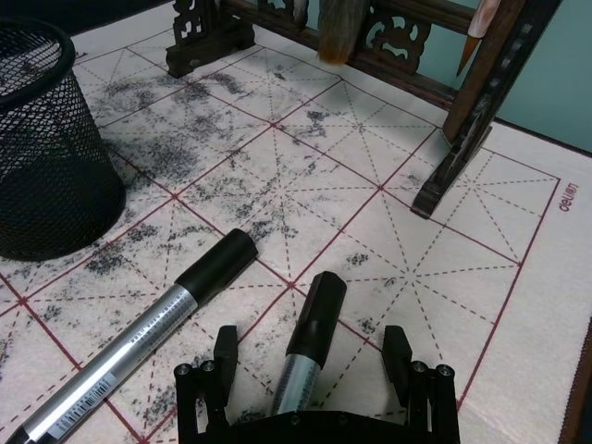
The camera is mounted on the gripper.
what depth is the pen holder located at [42, 156] at
1) 2 centimetres
2) 5 centimetres
3) 9 centimetres
4) 17 centimetres
4)
Need depth of the spot at pixel [242, 221] from the camera.
1) 23 centimetres
2) 7 centimetres
3) 4 centimetres
4) 12 centimetres
1)
what is distance of the spot at pixel [472, 385] to the camera
1) 11 centimetres
2) 18 centimetres
2)
How far does the camera sit from the spot at pixel [240, 178]?
1) 169 centimetres
2) 26 centimetres
3) 48 centimetres
4) 91 centimetres
2)
Compute the norm of the vector from the pen holder located at [42, 156] to the spot at pixel [472, 385].
1) 40 centimetres
2) 23 centimetres
2)
Tell me how far into the scene the spot at pixel [360, 36] sits, measured from the camera.
1) 37 centimetres
2) 25 centimetres
3) 17 centimetres
2)
